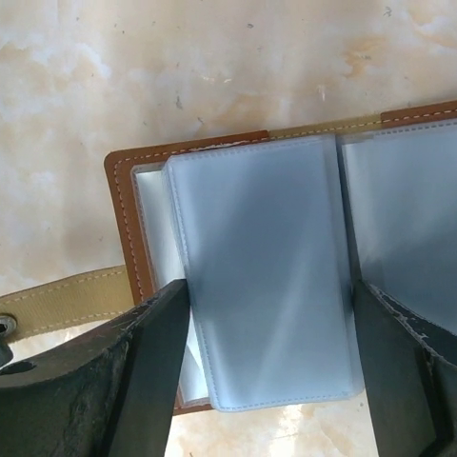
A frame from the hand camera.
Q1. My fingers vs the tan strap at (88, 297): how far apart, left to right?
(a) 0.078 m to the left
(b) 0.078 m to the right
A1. (a)

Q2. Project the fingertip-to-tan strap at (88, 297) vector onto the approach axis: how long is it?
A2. 0.009 m

